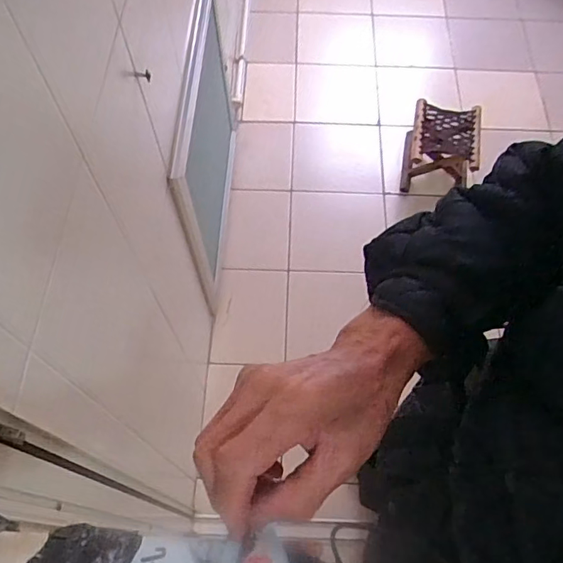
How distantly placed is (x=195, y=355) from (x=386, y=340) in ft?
4.201

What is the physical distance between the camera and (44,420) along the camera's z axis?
0.514 metres

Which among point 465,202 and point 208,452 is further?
point 465,202

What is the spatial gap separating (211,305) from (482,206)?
129.9 centimetres

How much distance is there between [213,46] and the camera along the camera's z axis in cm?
163.6

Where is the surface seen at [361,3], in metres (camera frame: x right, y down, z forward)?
(0.362, -1.246, 2.349)

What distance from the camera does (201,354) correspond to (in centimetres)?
154.3

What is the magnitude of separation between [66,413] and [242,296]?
1103mm

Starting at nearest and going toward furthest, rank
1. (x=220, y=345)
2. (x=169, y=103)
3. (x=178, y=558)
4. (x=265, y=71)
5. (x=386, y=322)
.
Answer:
(x=178, y=558)
(x=386, y=322)
(x=169, y=103)
(x=220, y=345)
(x=265, y=71)

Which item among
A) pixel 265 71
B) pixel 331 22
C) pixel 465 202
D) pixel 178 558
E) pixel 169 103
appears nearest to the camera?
pixel 178 558

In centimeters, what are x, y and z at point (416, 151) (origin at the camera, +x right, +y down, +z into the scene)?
(46.2, -44.0, 174.3)

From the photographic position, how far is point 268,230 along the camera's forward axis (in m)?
1.894

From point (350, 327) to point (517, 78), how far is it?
217.2 centimetres

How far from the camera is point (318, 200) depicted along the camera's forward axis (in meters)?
1.797

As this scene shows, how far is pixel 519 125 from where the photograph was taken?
6.457 feet

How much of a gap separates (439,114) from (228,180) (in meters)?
0.779

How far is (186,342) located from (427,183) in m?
1.015

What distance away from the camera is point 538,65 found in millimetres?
2114

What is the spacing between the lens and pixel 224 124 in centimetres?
186.5

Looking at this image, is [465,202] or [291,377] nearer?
[291,377]

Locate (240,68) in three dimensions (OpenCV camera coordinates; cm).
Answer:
(-15.3, -81.0, 199.0)

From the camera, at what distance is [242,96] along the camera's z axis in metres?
1.973

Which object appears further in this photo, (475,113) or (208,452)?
(475,113)
